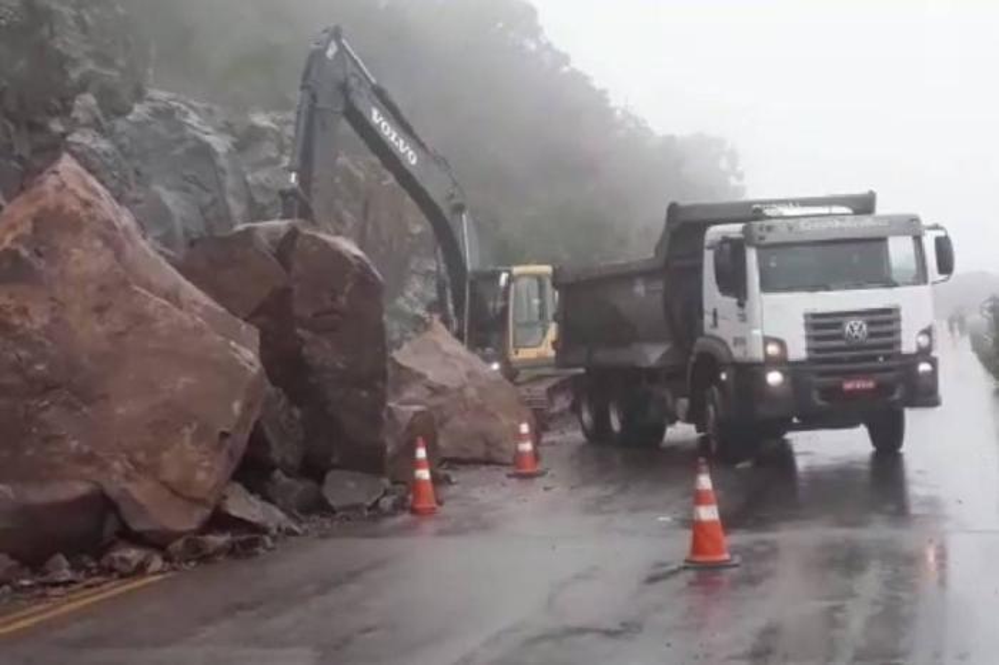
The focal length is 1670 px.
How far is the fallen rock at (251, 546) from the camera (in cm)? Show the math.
Edge pixels: (235, 544), (274, 544)
Actual size ≈ 33.3 cm
Size in the image = 274 − 235 = 39 px
Distance from the camera = focal length × actual size ÷ size in the image = 1670 × 33.3 ÷ 39 = 1425.9 cm
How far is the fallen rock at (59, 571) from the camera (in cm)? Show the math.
Edge pixels: (42, 574), (77, 574)
Actual size ≈ 27.3 cm
Size in the image = 77 − 42 = 35 px
Distance from the camera = focal length × actual size ÷ size in the image = 1670 × 27.3 ÷ 35 = 1302.6 cm
